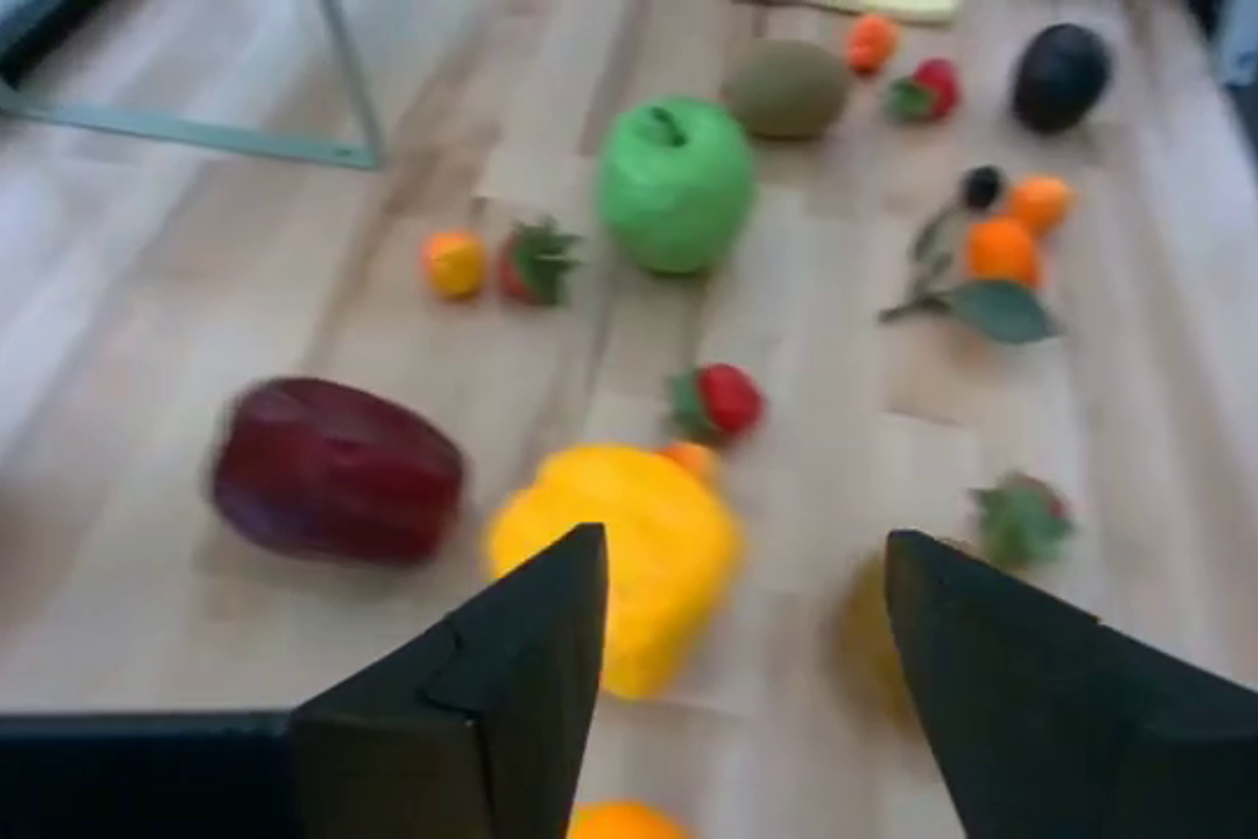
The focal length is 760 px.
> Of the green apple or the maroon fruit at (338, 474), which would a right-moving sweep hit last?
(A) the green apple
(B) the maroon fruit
A
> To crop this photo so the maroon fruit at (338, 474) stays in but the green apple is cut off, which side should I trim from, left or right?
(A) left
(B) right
B
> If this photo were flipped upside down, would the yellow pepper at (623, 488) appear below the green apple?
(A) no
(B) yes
A
